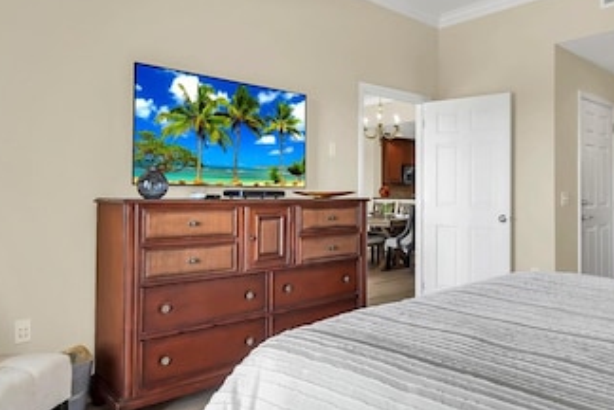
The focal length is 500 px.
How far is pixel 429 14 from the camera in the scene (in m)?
4.68

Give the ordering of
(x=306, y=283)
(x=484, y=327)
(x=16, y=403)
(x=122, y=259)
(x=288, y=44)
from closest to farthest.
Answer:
(x=484, y=327) → (x=16, y=403) → (x=122, y=259) → (x=306, y=283) → (x=288, y=44)

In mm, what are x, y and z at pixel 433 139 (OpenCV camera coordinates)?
(1210, -624, 4620)

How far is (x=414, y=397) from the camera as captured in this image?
1.02m

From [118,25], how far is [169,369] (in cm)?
189

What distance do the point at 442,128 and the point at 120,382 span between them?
333 centimetres

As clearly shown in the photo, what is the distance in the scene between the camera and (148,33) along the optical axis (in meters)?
3.06

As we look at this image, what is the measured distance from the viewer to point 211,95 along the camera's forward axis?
10.7 ft

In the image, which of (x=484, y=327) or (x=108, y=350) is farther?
(x=108, y=350)

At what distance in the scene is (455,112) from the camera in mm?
4463

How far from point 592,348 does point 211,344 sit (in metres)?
1.97

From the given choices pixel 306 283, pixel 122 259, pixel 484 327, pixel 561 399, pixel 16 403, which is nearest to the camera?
pixel 561 399

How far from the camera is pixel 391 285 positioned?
585 centimetres

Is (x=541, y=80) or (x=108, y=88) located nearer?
(x=108, y=88)

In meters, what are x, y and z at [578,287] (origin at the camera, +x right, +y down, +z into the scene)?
(1.15, 0.34, 2.00)

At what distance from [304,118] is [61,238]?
1774 mm

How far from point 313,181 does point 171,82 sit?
126 cm

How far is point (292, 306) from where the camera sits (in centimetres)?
305

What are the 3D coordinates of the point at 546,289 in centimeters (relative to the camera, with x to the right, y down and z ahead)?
(99, 34, 197)

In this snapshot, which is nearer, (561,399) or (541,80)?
(561,399)

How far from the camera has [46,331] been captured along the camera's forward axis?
2786 mm

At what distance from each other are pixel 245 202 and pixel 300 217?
389 millimetres

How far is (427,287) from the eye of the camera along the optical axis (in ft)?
15.0
